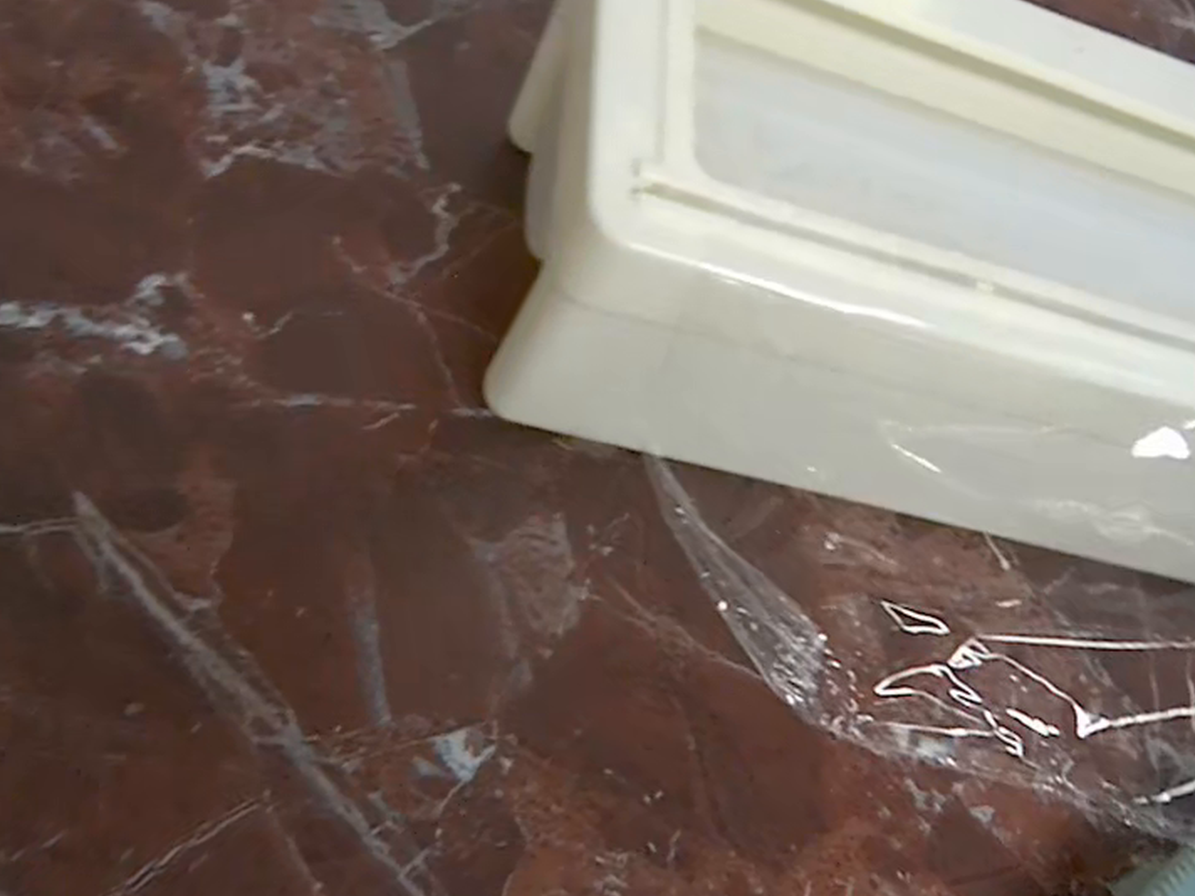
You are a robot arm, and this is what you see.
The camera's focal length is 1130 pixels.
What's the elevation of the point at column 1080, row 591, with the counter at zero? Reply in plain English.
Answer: Its height is 0.0 centimeters.
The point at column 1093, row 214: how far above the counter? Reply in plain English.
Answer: It's 7.1 centimeters up.
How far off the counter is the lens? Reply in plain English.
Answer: The camera is at 22.6 centimeters.
